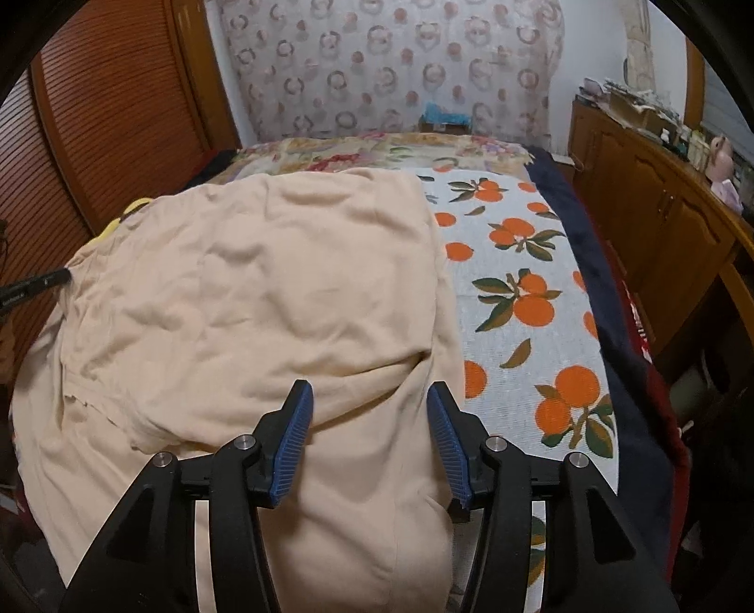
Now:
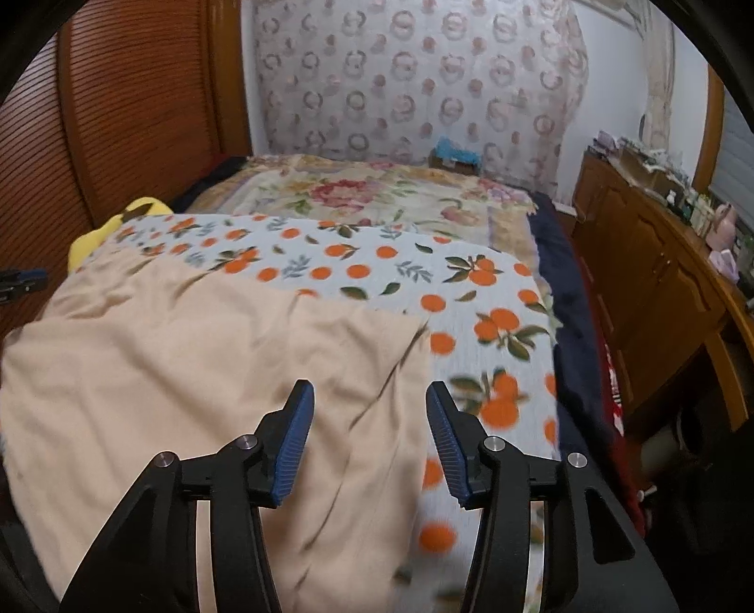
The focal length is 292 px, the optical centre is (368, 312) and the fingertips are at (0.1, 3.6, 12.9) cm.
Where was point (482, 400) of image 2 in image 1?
[512, 297]
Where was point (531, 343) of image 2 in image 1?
[550, 245]
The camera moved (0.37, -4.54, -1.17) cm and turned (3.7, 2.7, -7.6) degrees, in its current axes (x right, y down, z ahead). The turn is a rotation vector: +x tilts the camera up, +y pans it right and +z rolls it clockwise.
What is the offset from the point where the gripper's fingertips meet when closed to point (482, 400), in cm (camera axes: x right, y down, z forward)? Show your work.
Same point in image 1: (512, 297)
Lens distortion: too large to triangulate
Depth ≈ 18.0 cm
Right of the camera ≈ 7.7 cm
Down from the camera ≈ 5.9 cm
Offset = (right, down, depth) − fingertips = (7.7, 5.9, 18.0) − (0.1, 3.6, 12.9) = (7.6, 2.3, 5.1) cm
If I closed now, would that point be between the fingertips? no
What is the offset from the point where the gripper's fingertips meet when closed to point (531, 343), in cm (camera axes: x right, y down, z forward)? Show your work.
Same point in image 1: (550, 245)
Lens distortion: too large to triangulate
Depth ≈ 20.8 cm
Right of the camera ≈ 13.1 cm
Down from the camera ≈ 2.4 cm
Offset = (right, down, depth) − fingertips = (13.1, 2.4, 20.8) − (0.1, 3.6, 12.9) = (13.0, -1.2, 7.9) cm
If I closed now, would that point be between the fingertips? no
